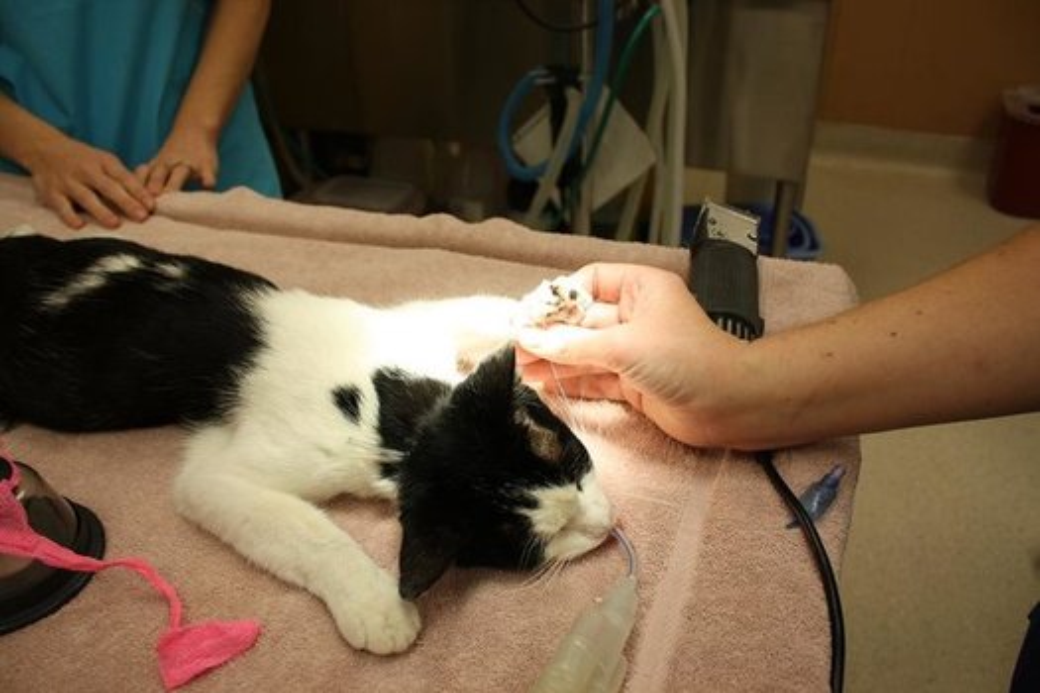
**Question:** 3 cm wide hole, the black electric clipper at pixel (x=728, y=268) pass or not
Write 1 for yes and 0 for no.
**Answer:** 0

**Question:** What depth would a depth sensor at the camera report for the black electric clipper at pixel (x=728, y=268)? No need to be exact.
**Answer:** 91 cm

